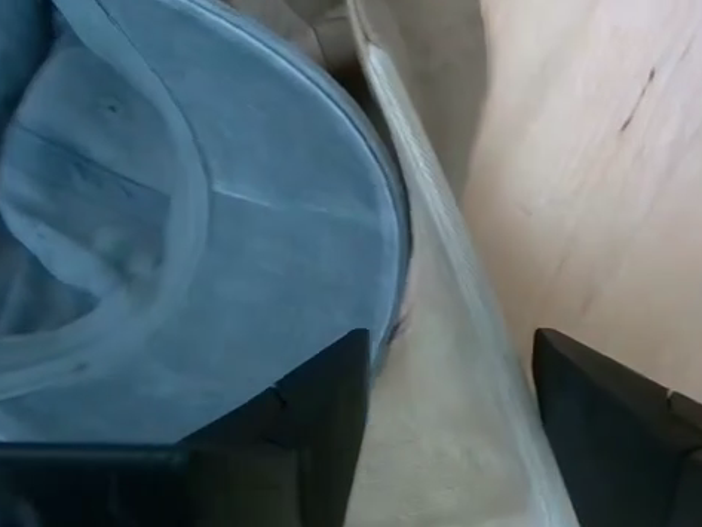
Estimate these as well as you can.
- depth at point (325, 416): 0.070 metres
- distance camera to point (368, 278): 0.154 metres
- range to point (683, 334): 0.135 metres
